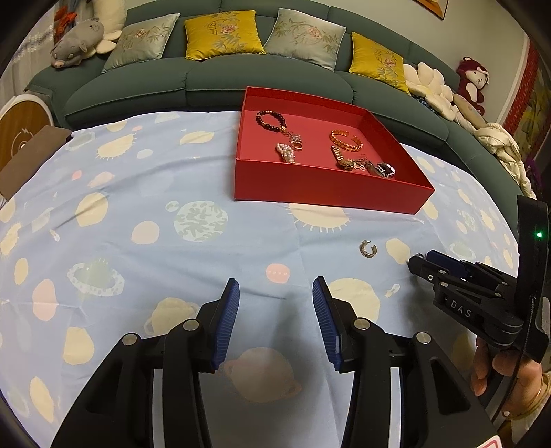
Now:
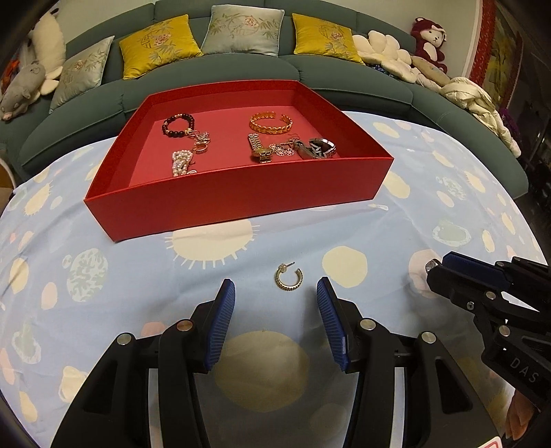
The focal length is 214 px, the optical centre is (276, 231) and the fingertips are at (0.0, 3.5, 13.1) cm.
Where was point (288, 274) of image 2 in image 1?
[367, 247]
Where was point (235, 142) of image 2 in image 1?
[320, 148]
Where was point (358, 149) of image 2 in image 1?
[410, 177]
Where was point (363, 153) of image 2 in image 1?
[414, 181]
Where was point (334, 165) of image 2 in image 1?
[394, 185]
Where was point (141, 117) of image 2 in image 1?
[245, 105]
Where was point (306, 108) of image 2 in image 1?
[371, 134]
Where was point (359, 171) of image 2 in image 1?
[410, 193]
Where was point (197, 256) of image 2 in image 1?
[314, 223]
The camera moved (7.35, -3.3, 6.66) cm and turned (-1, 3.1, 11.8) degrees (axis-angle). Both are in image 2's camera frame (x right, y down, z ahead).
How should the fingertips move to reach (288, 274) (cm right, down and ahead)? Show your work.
Same point in image 1: (367, 247)
Lens distortion: too large to triangulate
Depth by eye ≈ 13.8 cm
Right of the camera = (x - centre x) · depth / focal length = (288 - 276) · 13.8 / 214 = 0.8 cm
Down from the camera = (y - centre y) · depth / focal length = (274 - 231) · 13.8 / 214 = 2.8 cm
Offset = (right, down, depth) - fingertips = (0.8, 2.8, 13.8) - (0.0, 3.5, 13.1) = (0.8, -0.7, 0.7) cm
Would closing now pinch that exact spot? maybe
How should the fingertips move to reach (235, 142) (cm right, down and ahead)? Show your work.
Same point in image 1: (320, 148)
Lens distortion: too large to triangulate
Depth by eye ≈ 23.3 cm
Right of the camera ≈ -4.9 cm
Down from the camera ≈ -10.5 cm
Offset = (right, down, depth) - fingertips = (-4.9, -10.5, 23.3) - (0.0, 3.5, 13.1) = (-4.9, -14.0, 10.2) cm
Would closing now pinch that exact spot? no
